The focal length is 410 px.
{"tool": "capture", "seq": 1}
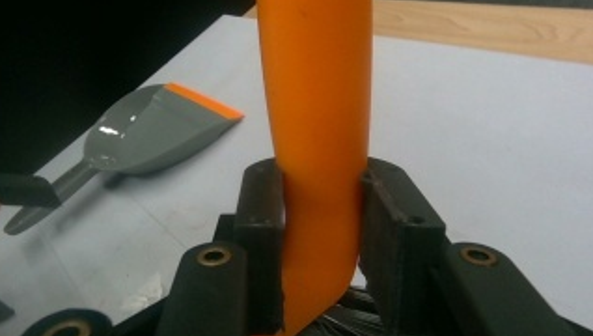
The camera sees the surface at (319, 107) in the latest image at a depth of 8.8 centimetres.
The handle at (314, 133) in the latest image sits 9.0 centimetres from the camera.
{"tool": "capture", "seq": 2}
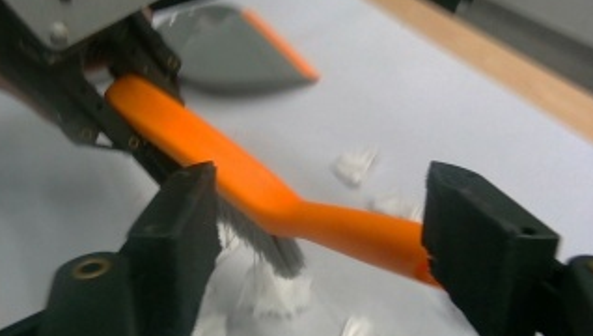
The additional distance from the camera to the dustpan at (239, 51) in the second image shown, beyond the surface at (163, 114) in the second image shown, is 29.6 centimetres.
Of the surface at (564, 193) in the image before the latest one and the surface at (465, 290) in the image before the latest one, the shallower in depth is the surface at (465, 290) in the image before the latest one.
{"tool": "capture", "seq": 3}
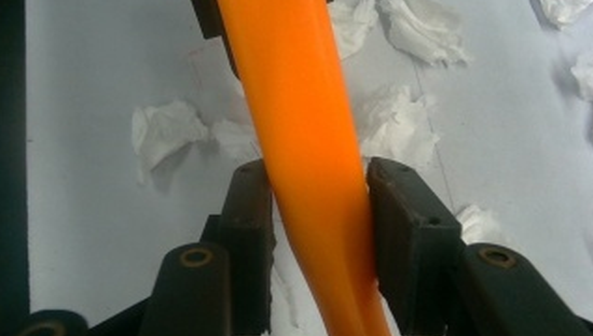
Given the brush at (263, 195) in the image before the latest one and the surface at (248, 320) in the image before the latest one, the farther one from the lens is the surface at (248, 320) in the image before the latest one.
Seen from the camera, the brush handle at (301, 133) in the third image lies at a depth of 8.7 centimetres.
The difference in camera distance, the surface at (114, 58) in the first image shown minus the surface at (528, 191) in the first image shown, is 42.0 centimetres.
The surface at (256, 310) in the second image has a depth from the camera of 27.2 centimetres.
